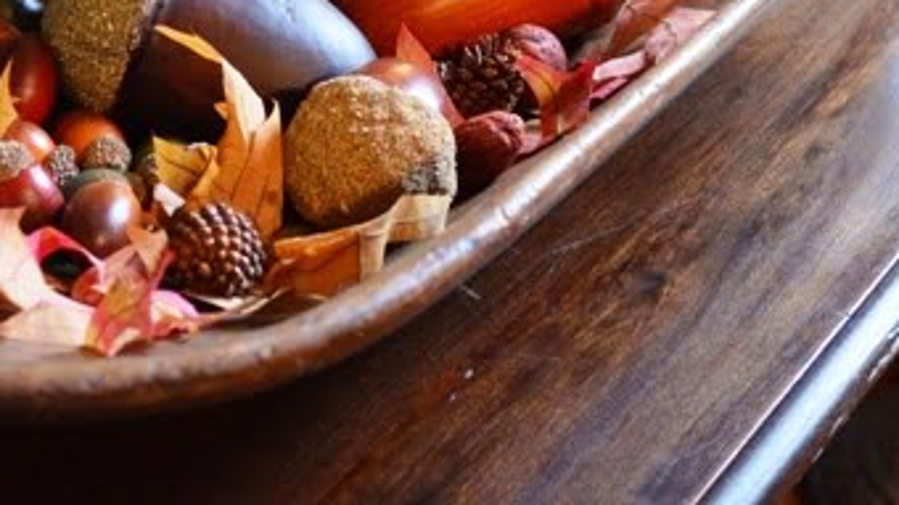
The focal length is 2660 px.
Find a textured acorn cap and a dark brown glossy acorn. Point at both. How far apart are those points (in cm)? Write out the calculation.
Textured acorn cap: at (109, 1), depth ≈ 104.9 cm
Dark brown glossy acorn: at (183, 1), depth ≈ 104.4 cm
Offset in the image plane ≈ 2.9 cm
Depth offset = 104.9 - 104.4 = 0.5 cm
Distance = √(offset in the image plane² + depth offset²) = √(2.9² + 0.5²) = 2.9 cm
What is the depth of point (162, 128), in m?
1.057
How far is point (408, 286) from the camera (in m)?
0.887
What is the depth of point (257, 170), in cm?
99.8
